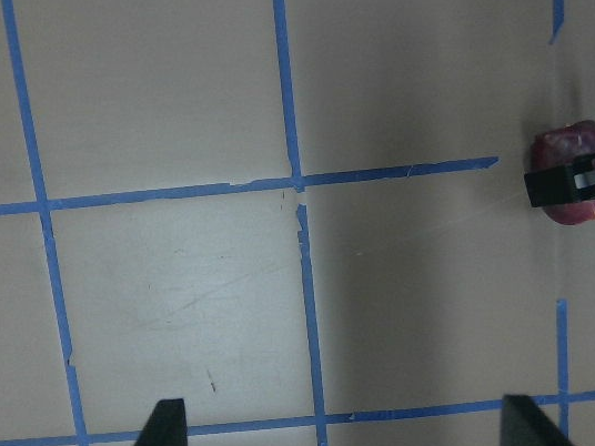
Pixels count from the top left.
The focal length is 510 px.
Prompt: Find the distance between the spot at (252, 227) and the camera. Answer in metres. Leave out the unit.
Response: 0.482

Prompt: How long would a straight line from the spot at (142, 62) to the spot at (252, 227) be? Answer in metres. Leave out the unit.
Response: 0.177

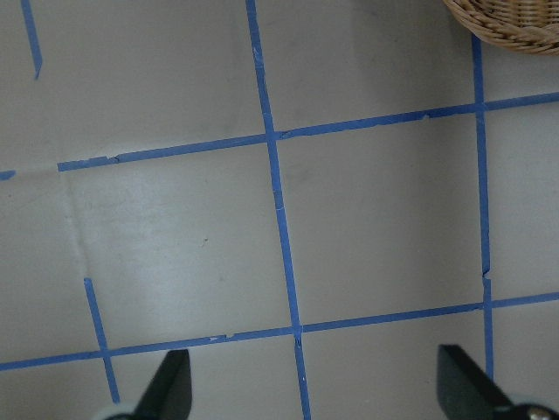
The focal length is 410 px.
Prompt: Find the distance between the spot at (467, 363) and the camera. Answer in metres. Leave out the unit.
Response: 0.128

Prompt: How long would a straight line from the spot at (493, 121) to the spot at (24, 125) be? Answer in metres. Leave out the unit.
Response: 0.530

